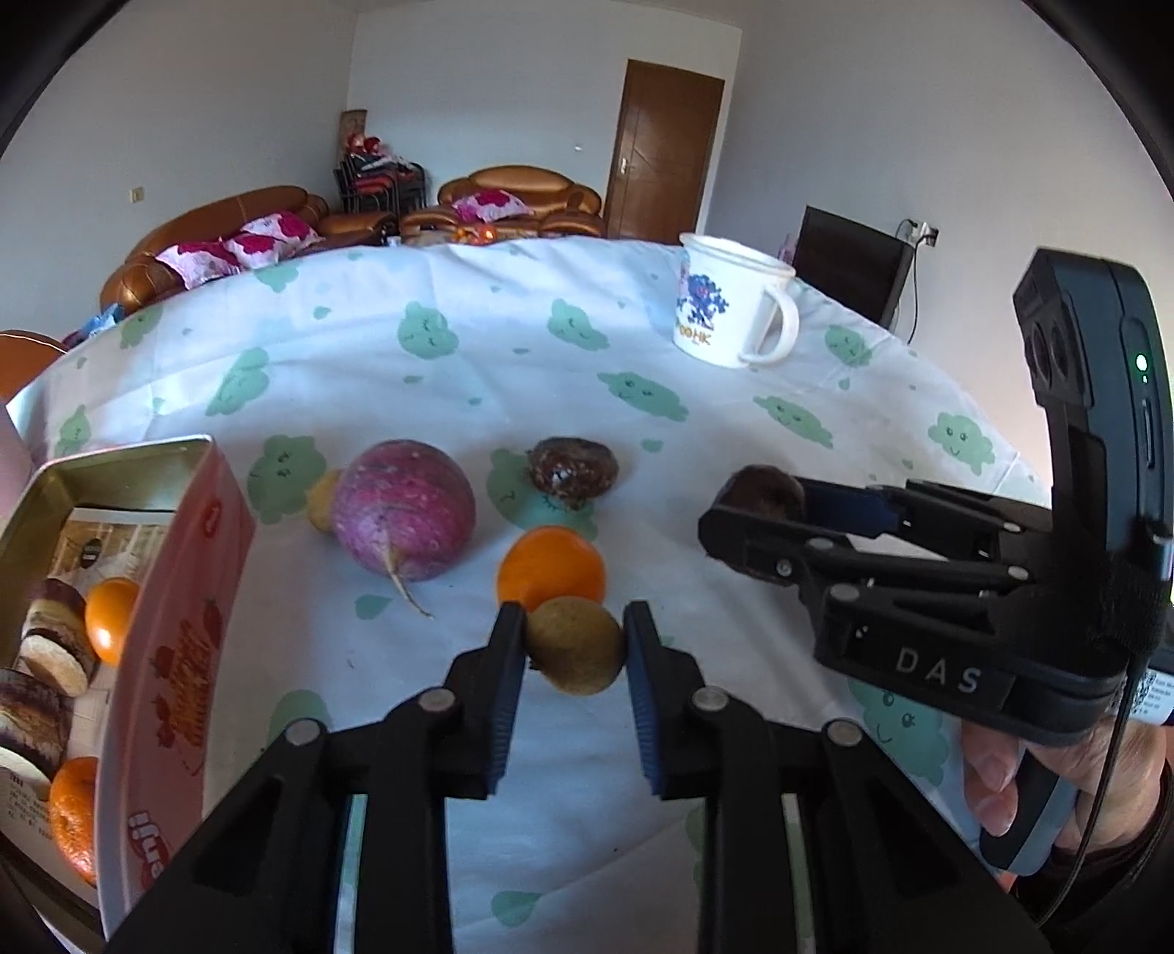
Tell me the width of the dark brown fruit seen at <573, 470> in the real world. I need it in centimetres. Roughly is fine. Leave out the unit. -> 4
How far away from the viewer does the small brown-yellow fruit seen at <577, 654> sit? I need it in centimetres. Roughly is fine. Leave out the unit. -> 10
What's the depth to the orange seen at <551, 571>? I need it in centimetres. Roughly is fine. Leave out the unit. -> 14
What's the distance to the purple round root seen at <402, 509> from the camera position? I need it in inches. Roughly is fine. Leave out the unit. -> 5
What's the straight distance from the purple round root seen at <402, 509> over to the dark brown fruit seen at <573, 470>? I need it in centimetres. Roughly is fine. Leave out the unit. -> 8
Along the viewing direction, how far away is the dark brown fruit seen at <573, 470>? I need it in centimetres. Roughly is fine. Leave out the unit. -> 19
